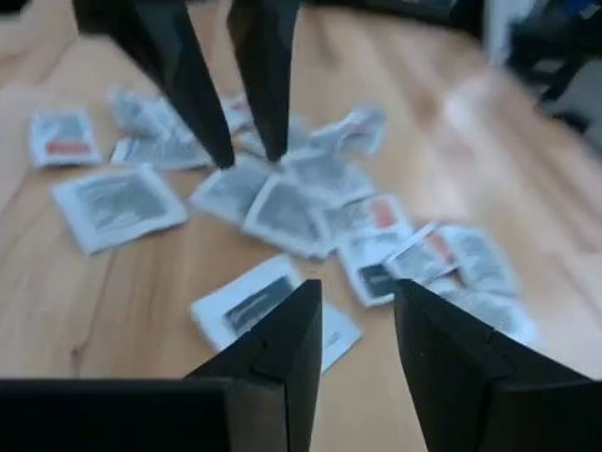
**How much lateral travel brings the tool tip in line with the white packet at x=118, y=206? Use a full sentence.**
The left-right offset of the white packet at x=118, y=206 with respect to the end effector is 0.118 m left.

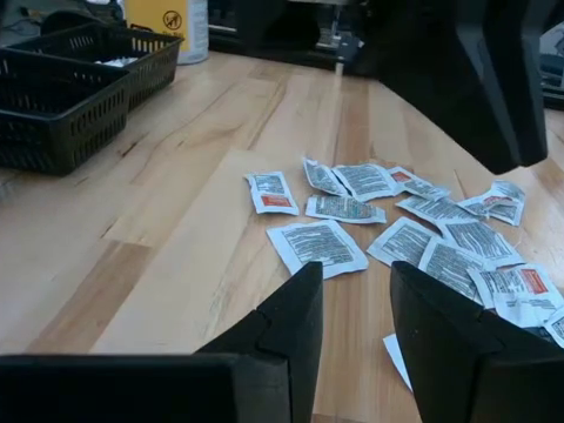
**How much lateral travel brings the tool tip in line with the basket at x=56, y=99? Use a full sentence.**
The left-right offset of the basket at x=56, y=99 with respect to the end effector is 0.255 m left.

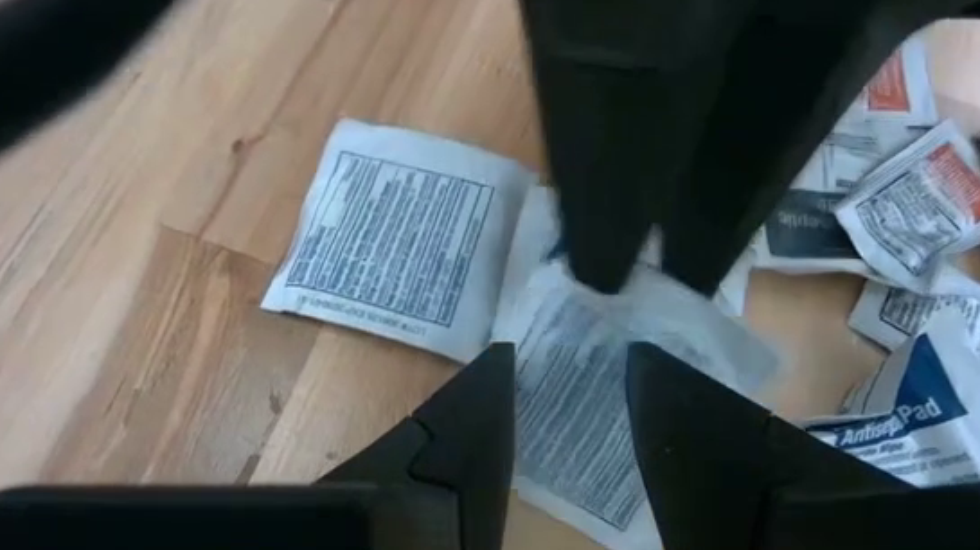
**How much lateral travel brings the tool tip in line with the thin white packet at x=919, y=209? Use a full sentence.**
The left-right offset of the thin white packet at x=919, y=209 with respect to the end effector is 0.089 m right.

